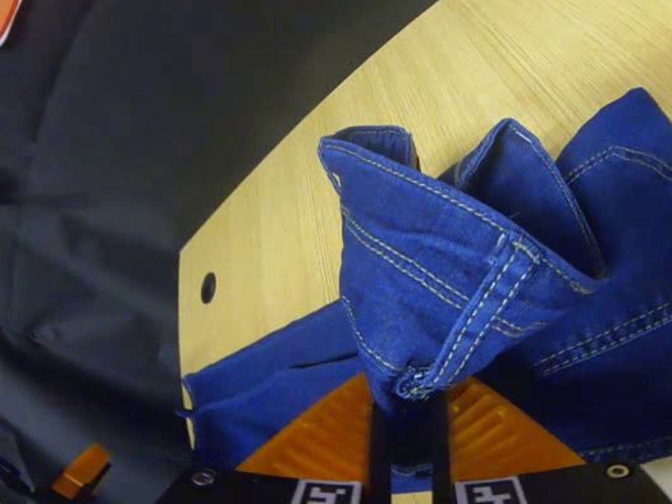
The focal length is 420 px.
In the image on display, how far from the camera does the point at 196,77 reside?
0.403 metres

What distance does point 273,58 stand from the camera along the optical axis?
1.334ft

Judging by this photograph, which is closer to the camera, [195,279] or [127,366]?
[195,279]

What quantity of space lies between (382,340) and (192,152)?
49.9 centimetres

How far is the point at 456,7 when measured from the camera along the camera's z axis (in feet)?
1.210

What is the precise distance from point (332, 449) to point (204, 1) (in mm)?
407

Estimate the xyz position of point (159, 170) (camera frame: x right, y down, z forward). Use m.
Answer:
(-0.263, -0.124, 0.553)

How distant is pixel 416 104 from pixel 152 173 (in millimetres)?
394

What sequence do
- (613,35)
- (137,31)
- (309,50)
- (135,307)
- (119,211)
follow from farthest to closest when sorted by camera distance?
1. (135,307)
2. (119,211)
3. (309,50)
4. (137,31)
5. (613,35)

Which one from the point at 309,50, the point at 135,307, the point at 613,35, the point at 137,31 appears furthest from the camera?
the point at 135,307

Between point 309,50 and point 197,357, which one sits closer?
point 309,50

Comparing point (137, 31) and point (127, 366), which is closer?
point (137, 31)

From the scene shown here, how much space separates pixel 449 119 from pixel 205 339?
1.725 ft

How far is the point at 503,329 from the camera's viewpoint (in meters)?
0.107

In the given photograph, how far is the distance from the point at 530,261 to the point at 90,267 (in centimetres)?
82.1

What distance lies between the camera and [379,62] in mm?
450

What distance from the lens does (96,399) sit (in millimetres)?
884

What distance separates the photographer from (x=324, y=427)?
0.106 m

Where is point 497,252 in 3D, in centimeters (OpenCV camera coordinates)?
(4.1, 0.1, 9.9)

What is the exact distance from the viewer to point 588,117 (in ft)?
0.775

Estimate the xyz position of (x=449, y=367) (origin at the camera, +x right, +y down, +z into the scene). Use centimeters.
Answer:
(3.2, 3.9, 11.2)

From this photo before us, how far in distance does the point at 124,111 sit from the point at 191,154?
5.14 inches

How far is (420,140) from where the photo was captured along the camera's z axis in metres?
0.364
